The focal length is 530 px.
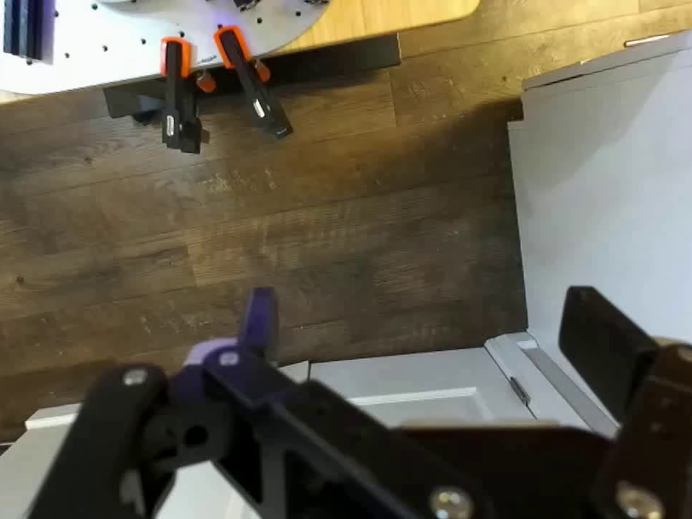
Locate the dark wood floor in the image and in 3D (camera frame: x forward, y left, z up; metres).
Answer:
(291, 231), at (1.336, 0.139, 0.072)

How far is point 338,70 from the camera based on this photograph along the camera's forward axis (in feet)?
3.864

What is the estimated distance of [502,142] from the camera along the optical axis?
4.238ft

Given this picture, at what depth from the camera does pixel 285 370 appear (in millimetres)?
1375

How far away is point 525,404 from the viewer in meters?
1.084

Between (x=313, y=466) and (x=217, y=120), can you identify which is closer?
(x=313, y=466)

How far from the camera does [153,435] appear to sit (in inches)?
4.03

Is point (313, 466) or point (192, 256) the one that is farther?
point (192, 256)

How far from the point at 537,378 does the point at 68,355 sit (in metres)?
1.180

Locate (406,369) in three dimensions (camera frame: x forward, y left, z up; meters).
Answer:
(1.329, -0.151, -0.275)

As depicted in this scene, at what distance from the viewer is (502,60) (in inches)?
49.22

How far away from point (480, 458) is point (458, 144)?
126.7 centimetres

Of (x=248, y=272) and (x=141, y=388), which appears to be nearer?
(x=141, y=388)

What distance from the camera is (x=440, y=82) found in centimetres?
126.2

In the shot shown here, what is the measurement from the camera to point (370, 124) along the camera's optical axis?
4.203 feet

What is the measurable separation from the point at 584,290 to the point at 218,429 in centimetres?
10.9

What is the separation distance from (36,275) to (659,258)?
137.2 centimetres

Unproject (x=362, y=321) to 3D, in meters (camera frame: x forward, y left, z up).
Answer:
(1.394, -0.043, -0.164)
